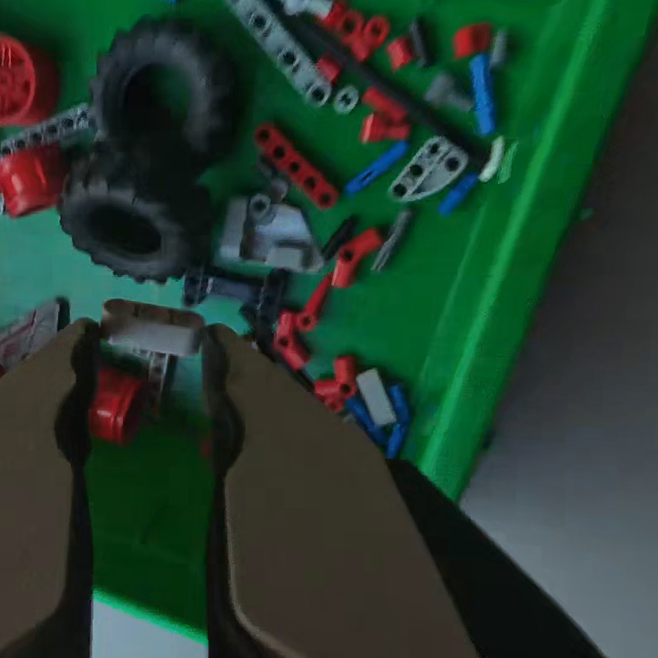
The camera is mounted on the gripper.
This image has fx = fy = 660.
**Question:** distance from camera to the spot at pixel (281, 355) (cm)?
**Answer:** 27.2 cm.

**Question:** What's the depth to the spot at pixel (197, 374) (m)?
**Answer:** 0.284 m.

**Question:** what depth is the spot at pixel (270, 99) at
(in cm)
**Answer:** 25.3 cm.

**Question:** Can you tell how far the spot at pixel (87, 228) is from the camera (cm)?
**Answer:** 23.6 cm.

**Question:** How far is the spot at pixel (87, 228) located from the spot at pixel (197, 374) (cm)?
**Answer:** 8.1 cm.

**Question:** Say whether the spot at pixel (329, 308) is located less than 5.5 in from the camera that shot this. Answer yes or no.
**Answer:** No.

